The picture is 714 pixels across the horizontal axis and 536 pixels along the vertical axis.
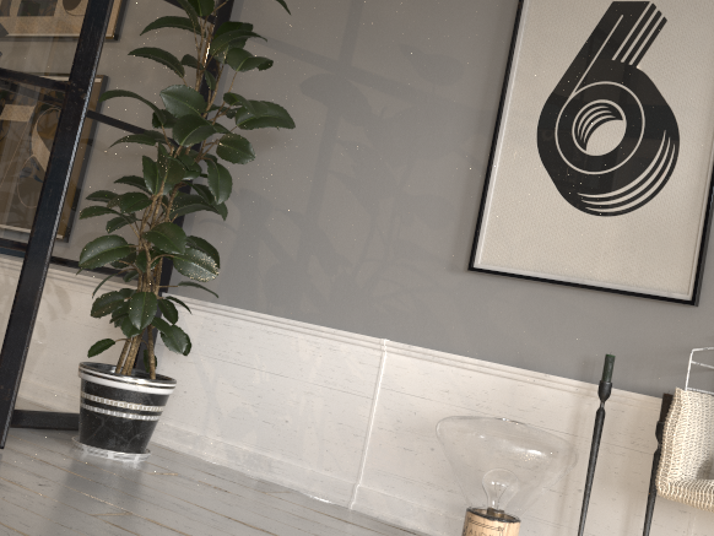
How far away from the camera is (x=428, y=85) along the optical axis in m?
4.01

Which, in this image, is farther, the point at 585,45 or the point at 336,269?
the point at 336,269

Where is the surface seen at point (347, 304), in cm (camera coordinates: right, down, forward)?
(-3, 13, 408)

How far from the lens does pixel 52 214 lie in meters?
3.64

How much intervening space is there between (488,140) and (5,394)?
1.84m

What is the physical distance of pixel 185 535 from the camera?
2964 mm

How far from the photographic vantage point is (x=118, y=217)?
4121mm

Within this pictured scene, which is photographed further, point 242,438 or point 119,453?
point 242,438

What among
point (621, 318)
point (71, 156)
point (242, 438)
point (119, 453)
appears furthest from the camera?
point (242, 438)

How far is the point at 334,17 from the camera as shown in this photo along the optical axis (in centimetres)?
435

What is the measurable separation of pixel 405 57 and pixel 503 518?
1.78 meters

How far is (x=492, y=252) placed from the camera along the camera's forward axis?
12.2 ft

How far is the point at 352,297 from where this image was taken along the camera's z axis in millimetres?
4065

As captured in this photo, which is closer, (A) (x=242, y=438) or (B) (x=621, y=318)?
(B) (x=621, y=318)

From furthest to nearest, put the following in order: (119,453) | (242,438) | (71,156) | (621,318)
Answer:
(242,438) → (119,453) → (71,156) → (621,318)

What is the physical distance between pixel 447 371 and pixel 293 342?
2.29 feet

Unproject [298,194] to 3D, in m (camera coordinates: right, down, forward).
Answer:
(-0.23, -0.29, 4.31)

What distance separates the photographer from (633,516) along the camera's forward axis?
10.9 feet

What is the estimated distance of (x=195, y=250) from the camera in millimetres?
3862

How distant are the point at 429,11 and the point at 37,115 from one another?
1.49 meters

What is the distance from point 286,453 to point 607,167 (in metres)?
1.61

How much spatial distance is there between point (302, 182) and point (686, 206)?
158cm

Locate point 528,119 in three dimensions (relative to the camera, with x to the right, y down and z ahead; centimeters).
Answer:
(59, -51, 371)
